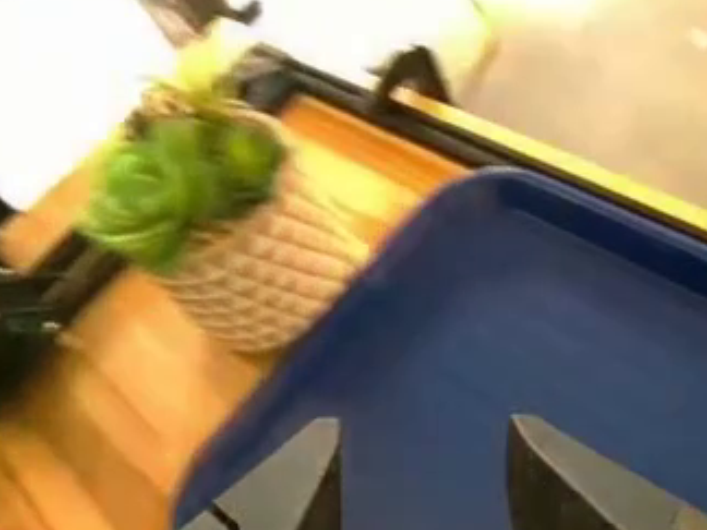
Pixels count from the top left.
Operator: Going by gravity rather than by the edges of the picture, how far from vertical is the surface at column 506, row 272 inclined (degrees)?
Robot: 87°.
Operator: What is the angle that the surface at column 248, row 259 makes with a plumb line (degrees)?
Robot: 5°.
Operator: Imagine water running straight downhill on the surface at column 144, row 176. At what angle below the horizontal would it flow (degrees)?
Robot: 5°.
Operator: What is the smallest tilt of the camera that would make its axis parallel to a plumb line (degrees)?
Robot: 39°.
